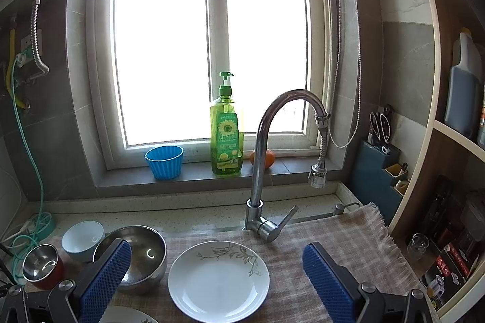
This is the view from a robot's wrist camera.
Turned a quarter turn clockwise, would the blue cup located at 165,162 sit above the chrome tap located at 259,165 in the picture? Answer in JSON.

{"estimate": "yes"}

The pale blue bowl located at 83,239 should sit in the middle of the final image. Adding canvas is not allowed, only trimming: which side, left or right? Answer in JSON.

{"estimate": "right"}

A speaker who always confuses left and right asks for 'the right one' of the chrome tap located at 259,165 and the blue cup located at 165,162 in this picture. Which do they actually want, the blue cup located at 165,162 or the chrome tap located at 259,165? Answer in JSON.

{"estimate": "the blue cup"}

If a crop mistakenly cut the pale blue bowl located at 83,239 out of the photo, which half was removed, left or right? Answer in JSON.

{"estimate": "left"}

